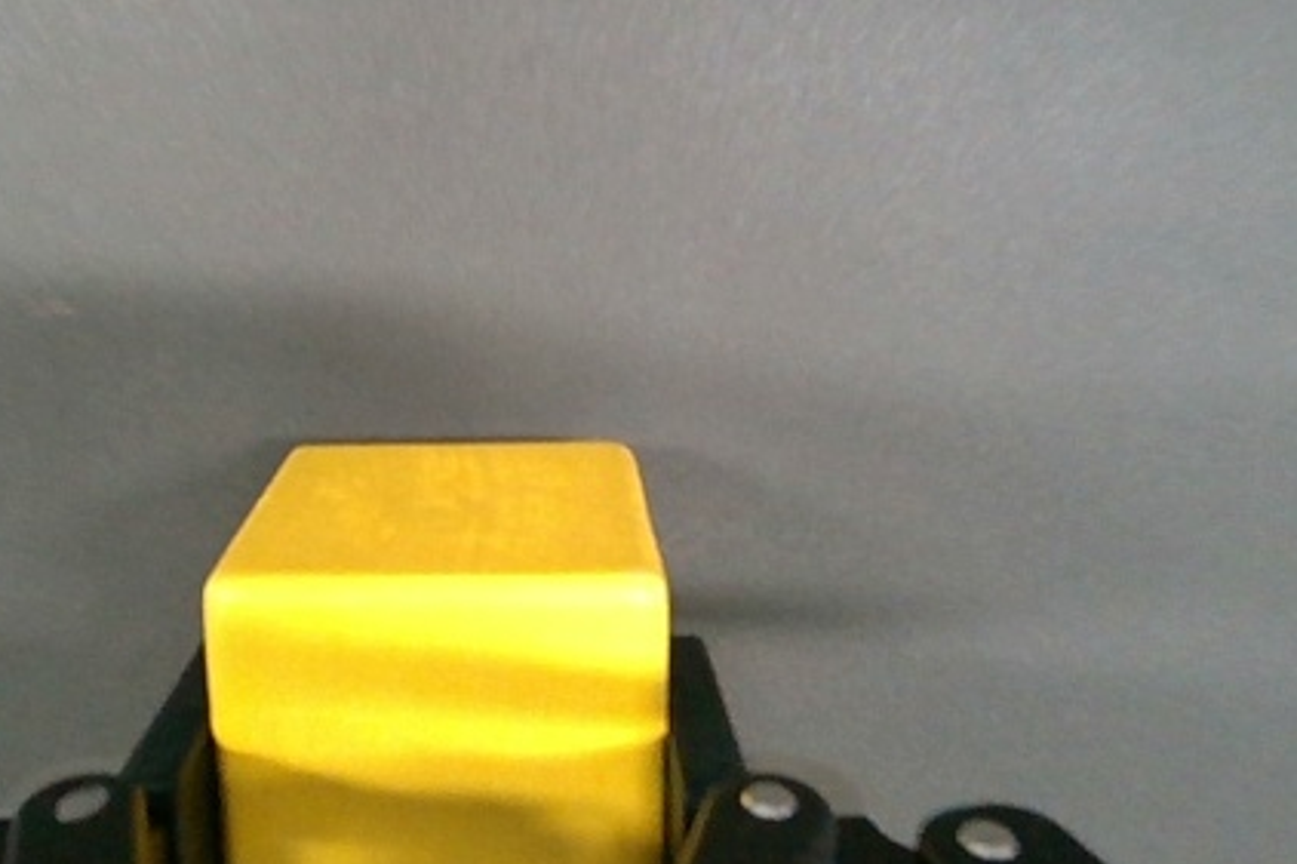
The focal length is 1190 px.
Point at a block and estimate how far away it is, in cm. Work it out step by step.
Location: (441, 705)
Edges: (210, 716), (668, 716)
Size in the image = 668 - 210 = 458 px
Real size ≈ 4.8 cm
Depth = focal length × real size / size in the image = 1190 × 4.8 / 458 = 12.5 cm
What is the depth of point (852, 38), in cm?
17.9
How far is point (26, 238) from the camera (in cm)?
18.0
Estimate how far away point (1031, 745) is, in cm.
19.5
